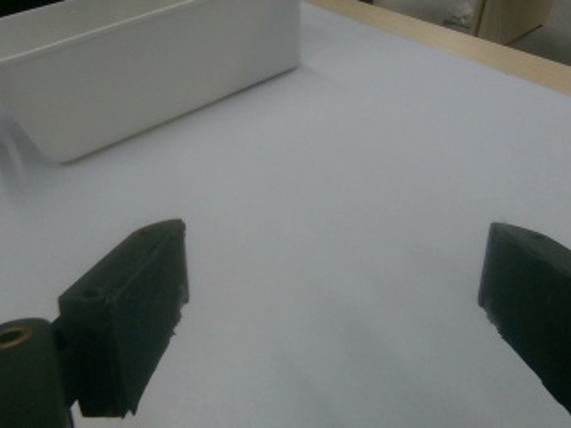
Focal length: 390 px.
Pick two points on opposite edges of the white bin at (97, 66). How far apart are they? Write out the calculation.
True size: about 25.5 cm
Opposite edges: (0, 98), (298, 19)
Apparent size = sqrt((298 - 0)^2 + (98 - 19)^2) = 308 px
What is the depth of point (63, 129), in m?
0.304
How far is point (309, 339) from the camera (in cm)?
20.5
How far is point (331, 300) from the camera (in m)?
0.220
